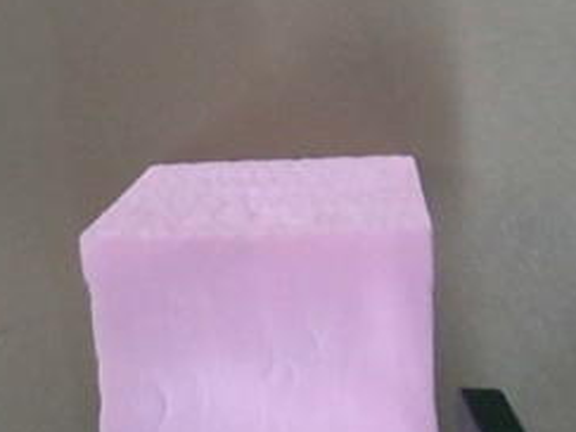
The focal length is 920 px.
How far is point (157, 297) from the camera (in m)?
0.148
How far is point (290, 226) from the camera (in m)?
0.149
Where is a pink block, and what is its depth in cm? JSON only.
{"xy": [264, 333], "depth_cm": 14.6}
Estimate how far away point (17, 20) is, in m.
0.208
